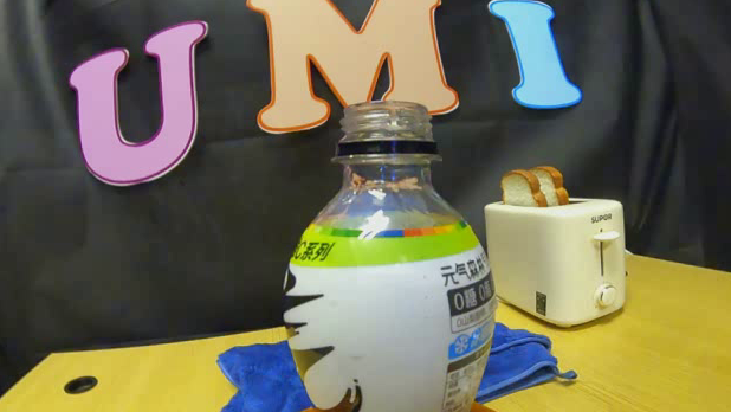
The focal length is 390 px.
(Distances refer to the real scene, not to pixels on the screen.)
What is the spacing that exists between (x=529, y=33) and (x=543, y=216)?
0.452 m

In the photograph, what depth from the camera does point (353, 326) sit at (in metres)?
0.071

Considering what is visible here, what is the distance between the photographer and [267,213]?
0.502 metres

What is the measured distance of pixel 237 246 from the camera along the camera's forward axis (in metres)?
0.490

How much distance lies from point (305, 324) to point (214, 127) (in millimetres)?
470

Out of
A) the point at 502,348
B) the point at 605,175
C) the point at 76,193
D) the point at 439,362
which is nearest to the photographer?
the point at 439,362

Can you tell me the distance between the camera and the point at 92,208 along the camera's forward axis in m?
0.432

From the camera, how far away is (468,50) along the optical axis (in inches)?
22.20

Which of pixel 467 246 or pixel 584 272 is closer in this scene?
pixel 467 246

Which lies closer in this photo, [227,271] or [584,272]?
[584,272]

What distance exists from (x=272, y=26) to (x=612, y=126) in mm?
625

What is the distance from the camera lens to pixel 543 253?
1.150 feet

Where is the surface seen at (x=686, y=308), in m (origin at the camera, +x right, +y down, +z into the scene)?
(0.368, 0.124, 0.304)

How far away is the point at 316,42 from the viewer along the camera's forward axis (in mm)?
509

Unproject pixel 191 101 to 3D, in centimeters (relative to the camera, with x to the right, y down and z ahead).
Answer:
(-24.0, -16.7, 46.6)

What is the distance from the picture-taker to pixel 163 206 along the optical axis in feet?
1.514

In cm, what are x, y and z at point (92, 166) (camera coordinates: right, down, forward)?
(-38.2, -7.3, 42.9)

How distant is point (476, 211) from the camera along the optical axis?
56.9 centimetres

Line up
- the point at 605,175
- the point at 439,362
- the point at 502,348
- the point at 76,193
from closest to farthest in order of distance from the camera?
1. the point at 439,362
2. the point at 502,348
3. the point at 76,193
4. the point at 605,175

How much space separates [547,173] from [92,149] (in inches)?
23.28

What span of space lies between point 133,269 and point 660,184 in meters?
0.976

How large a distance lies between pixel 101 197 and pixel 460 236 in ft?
1.734

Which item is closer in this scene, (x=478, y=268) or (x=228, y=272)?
(x=478, y=268)
